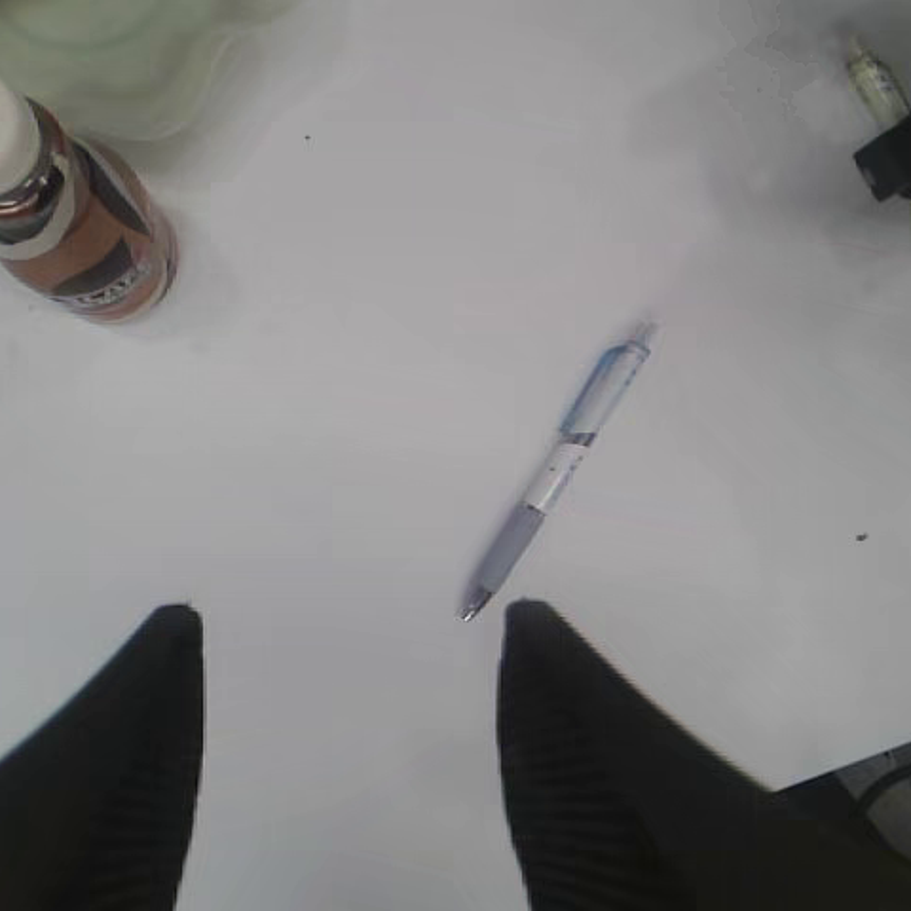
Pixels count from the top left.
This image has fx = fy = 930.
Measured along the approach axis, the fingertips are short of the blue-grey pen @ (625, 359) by 28.1 cm.
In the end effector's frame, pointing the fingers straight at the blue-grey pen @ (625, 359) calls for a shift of 11.9 cm right and 4.4 cm down.
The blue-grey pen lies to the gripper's right.
